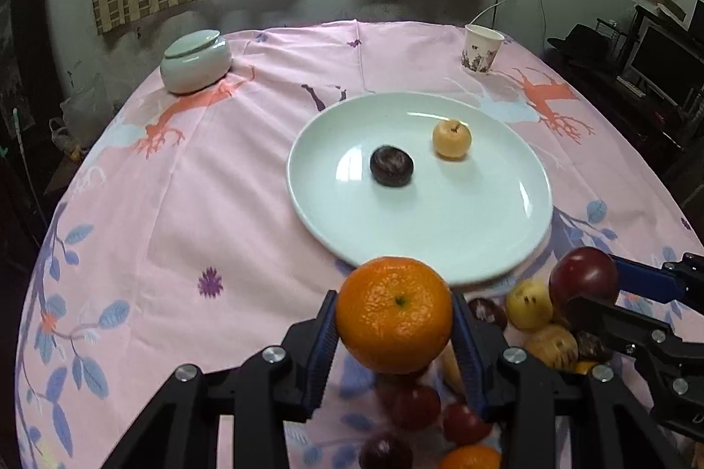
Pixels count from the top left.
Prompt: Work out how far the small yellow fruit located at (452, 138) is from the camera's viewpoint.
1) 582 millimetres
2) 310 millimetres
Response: 2) 310 millimetres

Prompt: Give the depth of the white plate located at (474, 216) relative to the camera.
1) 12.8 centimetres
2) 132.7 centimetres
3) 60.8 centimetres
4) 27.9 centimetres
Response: 4) 27.9 centimetres

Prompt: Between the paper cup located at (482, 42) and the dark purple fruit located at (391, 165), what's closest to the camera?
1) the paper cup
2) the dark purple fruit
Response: 2) the dark purple fruit

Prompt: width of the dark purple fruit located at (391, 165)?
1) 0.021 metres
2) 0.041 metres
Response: 2) 0.041 metres

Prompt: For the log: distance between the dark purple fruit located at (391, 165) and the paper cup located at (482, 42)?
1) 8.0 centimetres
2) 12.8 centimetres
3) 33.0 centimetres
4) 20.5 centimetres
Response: 3) 33.0 centimetres

